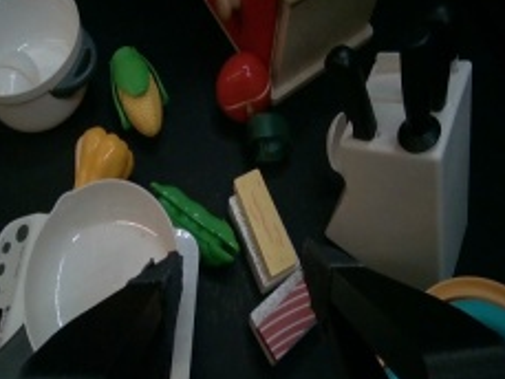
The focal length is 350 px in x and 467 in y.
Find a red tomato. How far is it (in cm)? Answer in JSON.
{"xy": [241, 84], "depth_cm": 33.1}
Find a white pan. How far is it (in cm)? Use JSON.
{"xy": [93, 261], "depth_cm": 26.7}
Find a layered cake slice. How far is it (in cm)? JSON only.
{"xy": [274, 250], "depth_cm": 29.0}
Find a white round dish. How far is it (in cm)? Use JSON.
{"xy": [20, 40], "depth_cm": 36.1}
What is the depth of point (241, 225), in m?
0.31
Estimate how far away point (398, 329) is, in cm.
8.0
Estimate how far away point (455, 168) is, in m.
0.23
